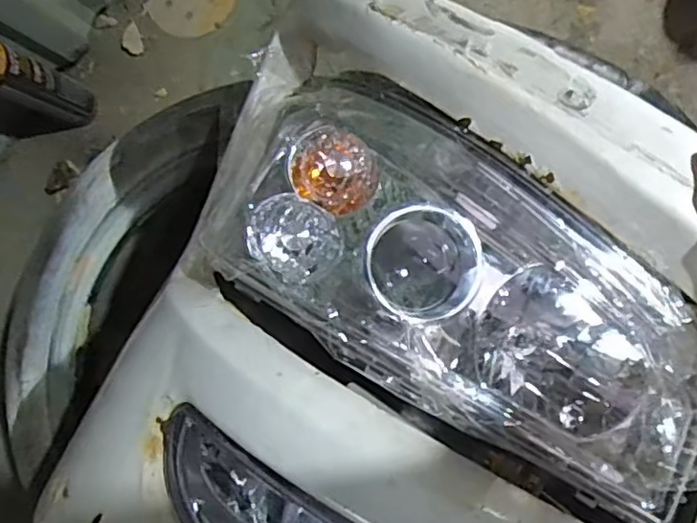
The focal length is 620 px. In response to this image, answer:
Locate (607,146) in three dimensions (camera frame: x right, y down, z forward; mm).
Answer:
(178, -79, 426)

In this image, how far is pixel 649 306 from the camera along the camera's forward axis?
43.3 cm

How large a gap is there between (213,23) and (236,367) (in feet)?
2.205

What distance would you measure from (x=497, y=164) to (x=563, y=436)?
199mm

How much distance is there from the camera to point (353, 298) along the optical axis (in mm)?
442

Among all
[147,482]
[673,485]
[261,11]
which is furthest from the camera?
[261,11]

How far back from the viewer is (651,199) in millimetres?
424

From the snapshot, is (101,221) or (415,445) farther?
(101,221)

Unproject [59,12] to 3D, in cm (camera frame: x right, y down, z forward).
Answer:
(-42.6, -36.7, 91.8)

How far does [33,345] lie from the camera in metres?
0.713

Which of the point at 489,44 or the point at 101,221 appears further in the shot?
the point at 101,221

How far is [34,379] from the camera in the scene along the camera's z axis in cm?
72.9

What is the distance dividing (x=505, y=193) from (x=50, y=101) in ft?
2.220

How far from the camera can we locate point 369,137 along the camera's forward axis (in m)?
0.469

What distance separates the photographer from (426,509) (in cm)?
41.5

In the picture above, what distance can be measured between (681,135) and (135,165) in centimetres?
54.4

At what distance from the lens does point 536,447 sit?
424mm

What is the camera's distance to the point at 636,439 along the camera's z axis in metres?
0.415

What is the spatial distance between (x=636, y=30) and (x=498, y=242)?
59.0 cm

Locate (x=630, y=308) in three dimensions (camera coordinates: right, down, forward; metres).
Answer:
(0.199, 0.034, 0.435)

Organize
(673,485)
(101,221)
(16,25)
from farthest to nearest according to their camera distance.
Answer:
(16,25)
(101,221)
(673,485)

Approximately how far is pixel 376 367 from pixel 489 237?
128 millimetres

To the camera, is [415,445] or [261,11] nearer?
[415,445]
